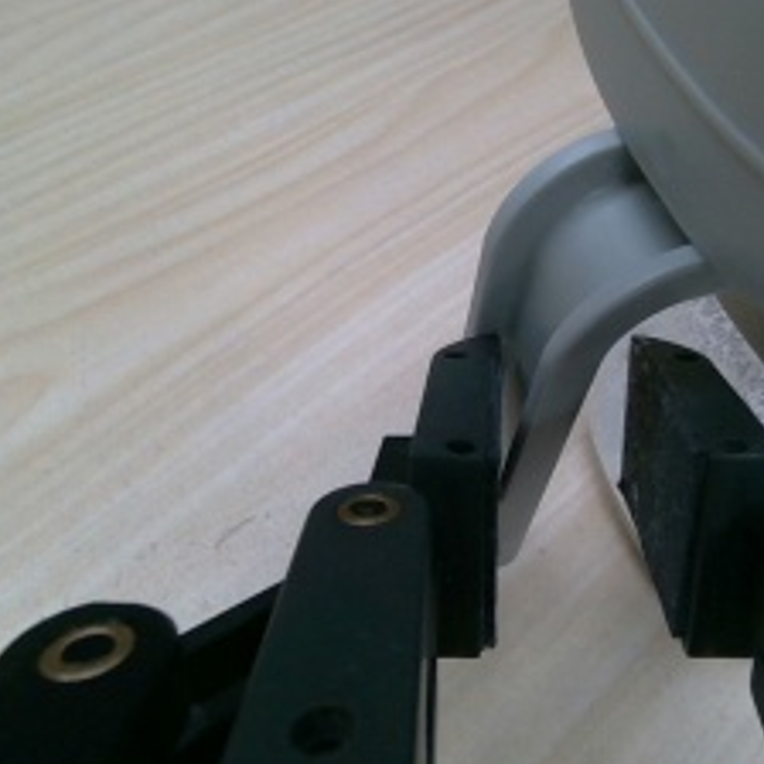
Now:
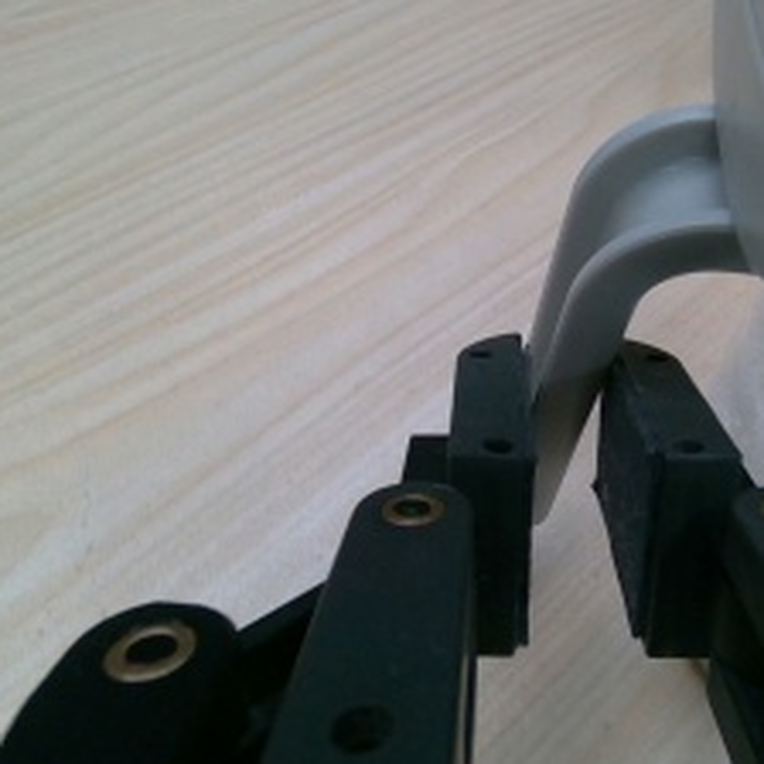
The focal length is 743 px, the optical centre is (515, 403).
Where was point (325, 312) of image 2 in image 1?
[300, 210]
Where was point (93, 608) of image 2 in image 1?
[93, 453]
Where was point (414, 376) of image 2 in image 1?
[380, 267]
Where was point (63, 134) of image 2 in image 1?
[50, 48]
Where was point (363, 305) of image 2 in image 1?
[335, 205]
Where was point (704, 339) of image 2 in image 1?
hidden
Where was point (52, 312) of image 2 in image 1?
[47, 205]
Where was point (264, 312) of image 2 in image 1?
[243, 209]
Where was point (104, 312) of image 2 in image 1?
[95, 206]
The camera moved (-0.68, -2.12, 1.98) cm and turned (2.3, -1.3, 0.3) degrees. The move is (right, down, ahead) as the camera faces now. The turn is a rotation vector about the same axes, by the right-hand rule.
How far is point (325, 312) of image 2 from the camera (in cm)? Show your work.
In image 1: (300, 210)
Lens distortion: small
With the camera's turn undone = (300, 210) rotated by (-2.3, 1.3, -0.3) degrees = (319, 244)
Shift in y = 244 − 312 = -68 px
Pixels from centre = 244 − 403 = -159 px
Depth = (focal length × move down − pixels from centre × move ahead) ÷ shift = (743 × (-2.12) − (-159) × 1.98) ÷ (-68) = (-1575.16 − (-314.82)) ÷ (-68) = -1260.34 ÷ (-68) = 18.5 cm
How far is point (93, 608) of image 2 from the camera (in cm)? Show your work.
In image 1: (93, 453)
Lens distortion: small
With the camera's turn undone = (93, 453) rotated by (-2.3, 1.3, -0.3) degrees = (114, 484)
Shift in y = 484 − 608 = -124 px
Pixels from centre = 484 − 403 = 81 px
Depth = (focal length × move down − pixels from centre × move ahead) ÷ shift = (743 × (-2.12) − 81 × 1.98) ÷ (-124) = (-1575.16 − 160.38) ÷ (-124) = -1735.54 ÷ (-124) = 14.0 cm
